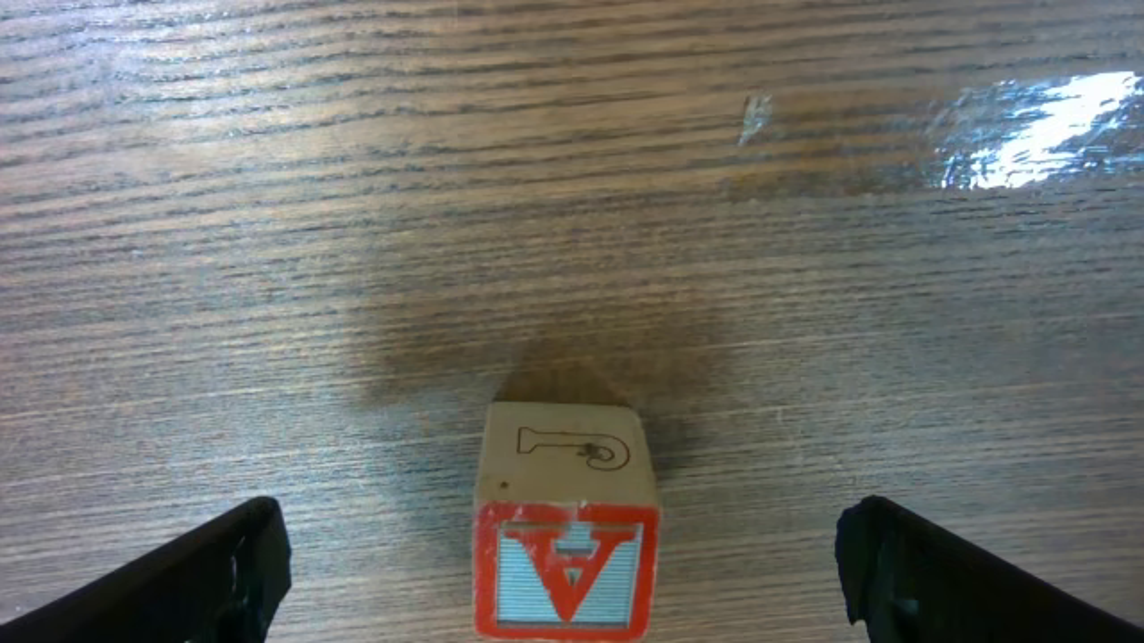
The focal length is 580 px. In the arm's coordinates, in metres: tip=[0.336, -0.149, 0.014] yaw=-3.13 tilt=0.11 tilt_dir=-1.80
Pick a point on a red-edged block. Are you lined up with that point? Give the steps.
Red-edged block: pixel (529, 524)
Spot straight below the gripper: (568, 527)
Gap right in the picture ≈ -0.006 m
Gap up in the picture ≈ 0.004 m
Picture right, in the arm's axes = (cos(yaw), sin(yaw)) = (cos(-3.13), sin(-3.13)) = (-1.000, -0.012)
Picture up, in the arm's axes = (-sin(yaw), cos(yaw)) = (0.012, -1.000)
Move = gap right · picture right + gap up · picture up = -0.006 · (-1.000, -0.012) + 0.004 · (0.012, -1.000) = (0.006, -0.004) m
Target = tip + move = (0.336, -0.149) + (0.006, -0.004) = (0.342, -0.153) m
Distance to move = √(0.006² + (-0.004)²) = 0.007 m
Lined up (within 0.02 m)? 0.007 < 0.02, so yes
